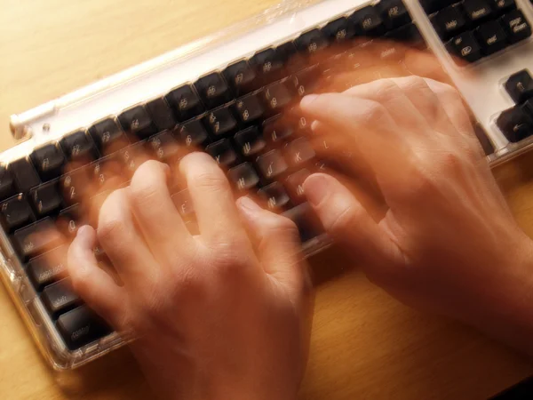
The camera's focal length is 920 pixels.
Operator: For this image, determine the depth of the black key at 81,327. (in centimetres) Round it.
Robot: ~56 cm.
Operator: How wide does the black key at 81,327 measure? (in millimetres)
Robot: ~30 mm.
